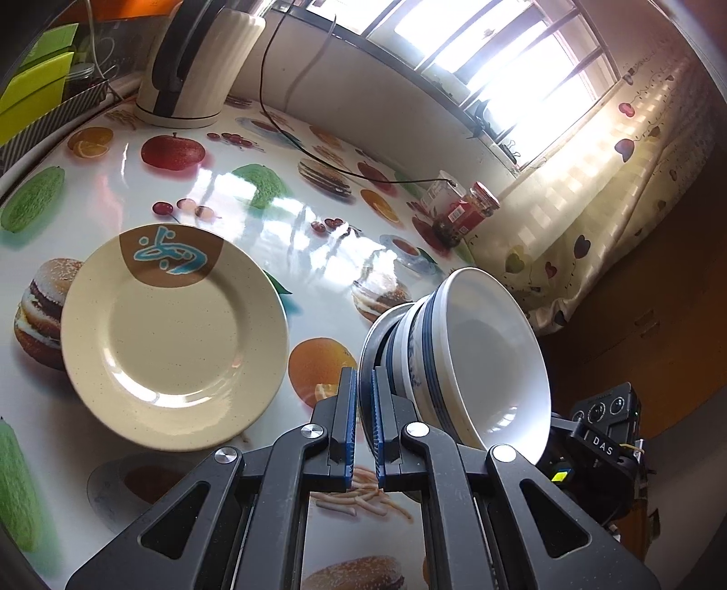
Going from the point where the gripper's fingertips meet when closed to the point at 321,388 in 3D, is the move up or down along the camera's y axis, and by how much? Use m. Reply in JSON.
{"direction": "down", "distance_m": 0.031}

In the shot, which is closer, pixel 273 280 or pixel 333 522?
pixel 333 522

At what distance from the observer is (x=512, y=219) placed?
1.971 feet

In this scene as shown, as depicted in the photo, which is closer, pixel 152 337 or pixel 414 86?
pixel 152 337

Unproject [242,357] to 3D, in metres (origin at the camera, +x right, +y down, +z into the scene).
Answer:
(-0.073, 0.033, 0.158)

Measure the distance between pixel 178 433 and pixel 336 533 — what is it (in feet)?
0.41

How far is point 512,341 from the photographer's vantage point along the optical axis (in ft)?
0.56

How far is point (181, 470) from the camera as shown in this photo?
0.12 metres

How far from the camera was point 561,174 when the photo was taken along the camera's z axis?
19.51 inches

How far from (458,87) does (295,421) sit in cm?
74.2

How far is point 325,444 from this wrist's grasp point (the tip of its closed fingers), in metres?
0.06

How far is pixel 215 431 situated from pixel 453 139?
0.71 m

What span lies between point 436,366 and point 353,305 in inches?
7.17

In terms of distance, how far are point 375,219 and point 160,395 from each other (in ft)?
1.21

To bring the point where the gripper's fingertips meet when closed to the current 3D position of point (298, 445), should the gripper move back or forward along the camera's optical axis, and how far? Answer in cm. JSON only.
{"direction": "back", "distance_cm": 6.0}

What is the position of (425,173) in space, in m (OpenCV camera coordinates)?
(0.163, -0.332, 0.638)

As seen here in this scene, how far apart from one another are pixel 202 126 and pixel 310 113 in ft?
0.91

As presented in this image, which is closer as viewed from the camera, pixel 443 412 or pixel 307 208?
pixel 443 412

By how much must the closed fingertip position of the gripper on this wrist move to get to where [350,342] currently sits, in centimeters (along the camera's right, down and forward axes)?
(-1.0, 0.0, 12.0)

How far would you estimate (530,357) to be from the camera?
6.45 inches

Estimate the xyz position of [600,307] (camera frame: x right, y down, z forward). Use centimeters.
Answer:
(92.8, 1.5, 79.0)

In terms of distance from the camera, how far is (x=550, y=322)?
0.64 metres

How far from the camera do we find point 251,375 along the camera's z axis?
152mm

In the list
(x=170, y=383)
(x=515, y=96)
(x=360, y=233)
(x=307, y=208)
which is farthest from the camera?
(x=515, y=96)

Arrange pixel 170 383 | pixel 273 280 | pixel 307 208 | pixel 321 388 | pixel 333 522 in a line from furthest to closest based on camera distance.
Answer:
pixel 307 208, pixel 273 280, pixel 321 388, pixel 333 522, pixel 170 383

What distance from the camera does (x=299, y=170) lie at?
1.183 feet

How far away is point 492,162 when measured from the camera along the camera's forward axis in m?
0.62
